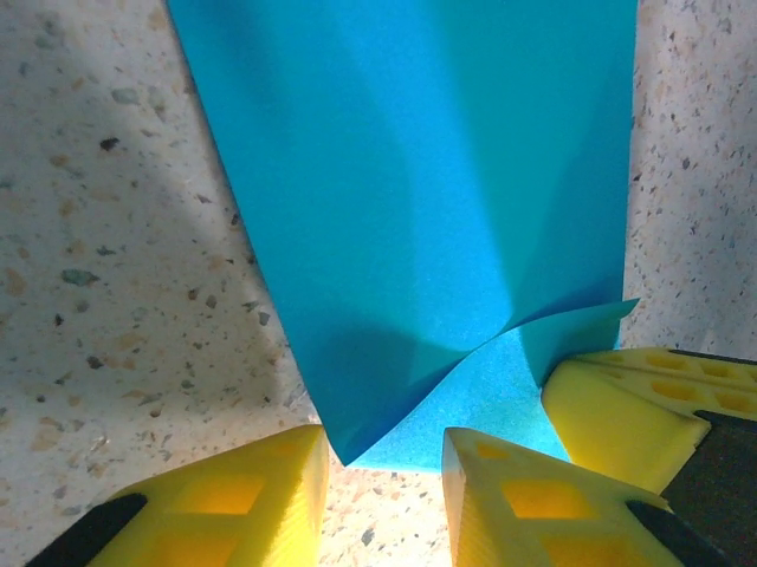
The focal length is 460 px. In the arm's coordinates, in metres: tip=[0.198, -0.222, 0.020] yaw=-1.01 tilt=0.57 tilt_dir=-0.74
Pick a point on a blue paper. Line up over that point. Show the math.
Blue paper: at (424, 152)
Going straight down, the gripper lands at: (361, 426)
Offset right in the picture ≈ 0.015 m
Offset up in the picture ≈ 0.057 m
Picture right, in the arm's axes = (cos(yaw), sin(yaw)) = (cos(-1.01), sin(-1.01)) = (0.532, -0.847)
Picture up, in the arm's axes = (-sin(yaw), cos(yaw)) = (0.847, 0.532)
Move = offset right × picture right + offset up × picture up = 0.015 × (0.532, -0.847) + 0.057 × (0.847, 0.532) = (0.056, 0.018) m
Goal = tip + move = (0.198, -0.222) + (0.056, 0.018) = (0.254, -0.204) m
Length of the move = √(0.056² + 0.018²) = 0.059 m
Lined up already (within 0.02 m)? 0.059 ≥ 0.02, so no
